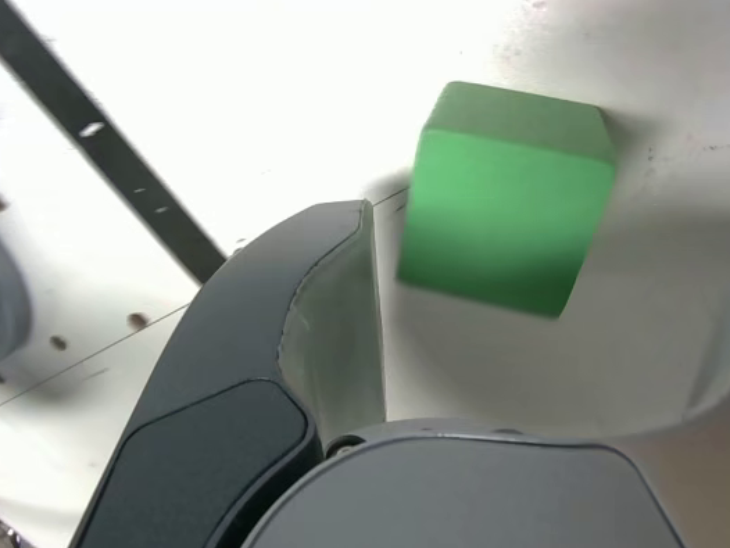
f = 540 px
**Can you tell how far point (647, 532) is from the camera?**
50 mm from the camera.

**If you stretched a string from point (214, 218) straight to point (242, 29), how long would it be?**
Looks like 63 mm.

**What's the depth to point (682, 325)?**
Roughly 162 mm from the viewpoint.

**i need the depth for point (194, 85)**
159 mm or so.

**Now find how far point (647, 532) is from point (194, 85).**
About 155 mm apart.

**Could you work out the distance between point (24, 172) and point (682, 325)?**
227 mm or so.

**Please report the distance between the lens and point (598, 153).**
Point (598, 153) sits about 106 mm away.

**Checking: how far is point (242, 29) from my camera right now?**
Maybe 147 mm.

